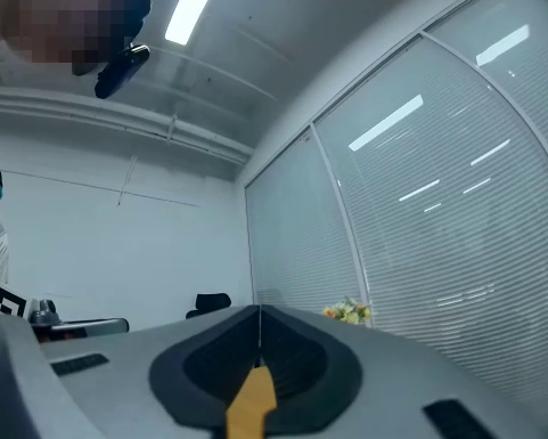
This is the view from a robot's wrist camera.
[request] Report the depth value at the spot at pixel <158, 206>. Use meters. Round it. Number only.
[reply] 1.53
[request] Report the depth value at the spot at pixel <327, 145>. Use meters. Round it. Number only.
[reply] 1.12
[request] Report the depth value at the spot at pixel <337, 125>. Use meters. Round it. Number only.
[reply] 1.07
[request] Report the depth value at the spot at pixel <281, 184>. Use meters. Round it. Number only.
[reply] 1.47
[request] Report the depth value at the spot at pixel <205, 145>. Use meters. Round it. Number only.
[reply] 1.71
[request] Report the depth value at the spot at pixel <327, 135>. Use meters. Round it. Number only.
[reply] 1.13
